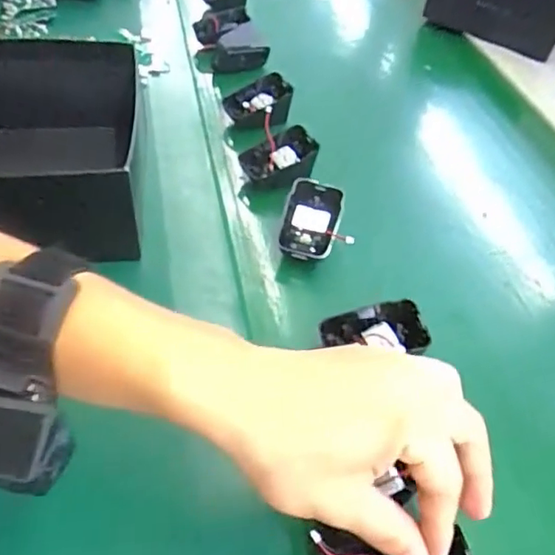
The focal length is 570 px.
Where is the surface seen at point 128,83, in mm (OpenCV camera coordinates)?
(-133, -173, 506)

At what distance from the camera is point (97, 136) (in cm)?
55.0

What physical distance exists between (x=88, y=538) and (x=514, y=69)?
0.732 meters

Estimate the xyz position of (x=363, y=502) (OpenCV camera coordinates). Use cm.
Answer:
(3.5, 9.2, 23.1)

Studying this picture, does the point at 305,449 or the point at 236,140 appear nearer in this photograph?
the point at 305,449

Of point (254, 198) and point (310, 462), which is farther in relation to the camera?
point (254, 198)

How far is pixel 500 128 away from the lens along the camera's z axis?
68.7 cm

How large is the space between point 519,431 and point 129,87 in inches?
17.09

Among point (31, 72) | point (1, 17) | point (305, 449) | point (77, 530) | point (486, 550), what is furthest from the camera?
point (1, 17)

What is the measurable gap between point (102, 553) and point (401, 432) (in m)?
0.202

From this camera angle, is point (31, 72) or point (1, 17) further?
point (1, 17)

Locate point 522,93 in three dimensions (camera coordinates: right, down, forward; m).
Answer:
(0.302, -0.227, 0.700)

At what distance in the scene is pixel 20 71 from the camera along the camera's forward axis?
494 mm

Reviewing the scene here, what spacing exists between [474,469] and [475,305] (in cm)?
21.8

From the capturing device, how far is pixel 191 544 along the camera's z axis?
324 millimetres

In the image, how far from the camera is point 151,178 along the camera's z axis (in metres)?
0.505

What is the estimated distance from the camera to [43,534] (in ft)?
1.050

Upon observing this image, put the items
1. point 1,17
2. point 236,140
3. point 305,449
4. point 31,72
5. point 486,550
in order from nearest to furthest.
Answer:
point 305,449 < point 486,550 < point 31,72 < point 236,140 < point 1,17

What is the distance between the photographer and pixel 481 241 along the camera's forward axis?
1.650ft

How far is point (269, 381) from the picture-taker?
0.230 m

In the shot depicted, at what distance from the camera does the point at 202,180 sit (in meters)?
0.510

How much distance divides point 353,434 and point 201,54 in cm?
59.5

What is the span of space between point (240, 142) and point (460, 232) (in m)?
0.231
